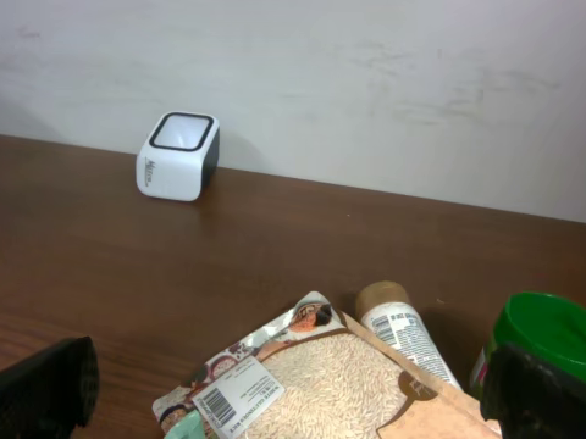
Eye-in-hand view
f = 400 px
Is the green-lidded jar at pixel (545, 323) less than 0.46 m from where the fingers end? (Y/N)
Y
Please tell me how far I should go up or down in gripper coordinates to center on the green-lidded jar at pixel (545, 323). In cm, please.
9.4 cm down
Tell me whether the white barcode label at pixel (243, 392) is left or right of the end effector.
left
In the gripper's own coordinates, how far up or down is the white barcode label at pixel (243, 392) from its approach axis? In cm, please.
14.0 cm down
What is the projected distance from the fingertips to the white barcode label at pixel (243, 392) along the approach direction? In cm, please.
about 11.6 cm
